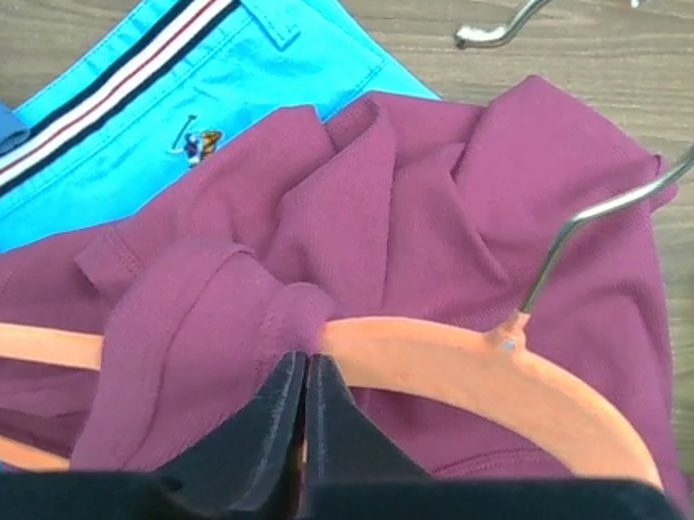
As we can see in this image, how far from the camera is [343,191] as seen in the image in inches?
9.93

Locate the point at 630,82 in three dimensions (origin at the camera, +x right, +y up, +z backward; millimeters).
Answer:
(160, 100, -359)

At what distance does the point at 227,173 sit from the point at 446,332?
0.131m

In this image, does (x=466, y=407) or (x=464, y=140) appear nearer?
(x=466, y=407)

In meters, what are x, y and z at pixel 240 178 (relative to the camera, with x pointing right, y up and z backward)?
(-0.043, 0.032, -0.251)

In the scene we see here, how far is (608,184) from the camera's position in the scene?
275mm

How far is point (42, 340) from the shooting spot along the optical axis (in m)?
0.191

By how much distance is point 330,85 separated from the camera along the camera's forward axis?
0.979ft

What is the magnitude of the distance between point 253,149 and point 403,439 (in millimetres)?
140

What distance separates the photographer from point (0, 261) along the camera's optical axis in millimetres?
241

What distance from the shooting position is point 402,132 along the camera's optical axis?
0.282 metres

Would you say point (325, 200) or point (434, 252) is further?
point (434, 252)

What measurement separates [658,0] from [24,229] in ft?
1.178

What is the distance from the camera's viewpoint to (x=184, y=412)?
16.0 cm

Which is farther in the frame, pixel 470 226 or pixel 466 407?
pixel 470 226

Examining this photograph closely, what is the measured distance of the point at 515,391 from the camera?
14.8 cm

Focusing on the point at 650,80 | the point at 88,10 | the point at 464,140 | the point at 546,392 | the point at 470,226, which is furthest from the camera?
the point at 650,80

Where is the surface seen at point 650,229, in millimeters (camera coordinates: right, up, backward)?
(126, 12, -262)

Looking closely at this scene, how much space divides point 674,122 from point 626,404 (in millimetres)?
181

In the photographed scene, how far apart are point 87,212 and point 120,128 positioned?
40mm

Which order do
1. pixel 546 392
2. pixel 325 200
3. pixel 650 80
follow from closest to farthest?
pixel 546 392
pixel 325 200
pixel 650 80

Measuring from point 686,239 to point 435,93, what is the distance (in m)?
0.163

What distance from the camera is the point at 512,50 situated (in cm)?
35.0
